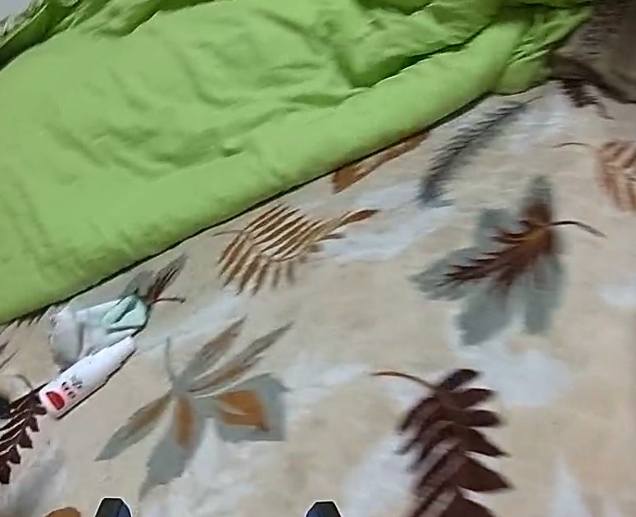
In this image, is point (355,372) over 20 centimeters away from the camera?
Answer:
Yes.
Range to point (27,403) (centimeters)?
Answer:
41.8
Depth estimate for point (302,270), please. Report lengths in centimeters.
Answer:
42.3
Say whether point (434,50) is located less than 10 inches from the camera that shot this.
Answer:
No.
